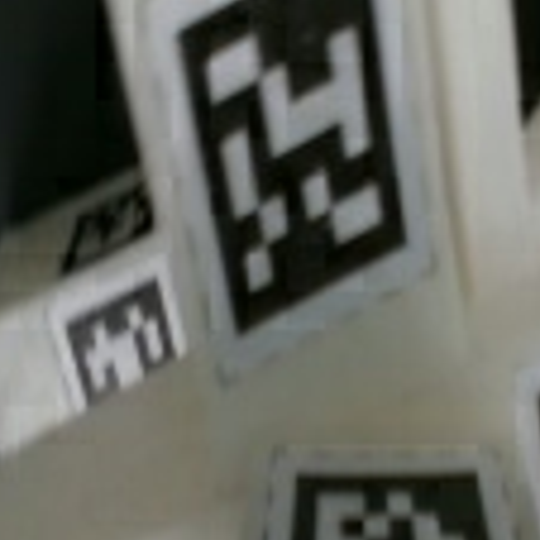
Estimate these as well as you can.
Question: i need the depth for pixel (332, 313)
[cm] Number only.
Answer: 8.6

Question: Tell me the distance from the camera to pixel (432, 131). [cm] Number only.
Answer: 8.2

Question: How far off is pixel (21, 370) from whoever took this picture in cm? Number only.
Answer: 16.2

Question: Depth to pixel (427, 69), please. [cm] Number only.
Answer: 8.1

Question: What depth does the camera see pixel (518, 360) at in cm? Number only.
Answer: 8.7

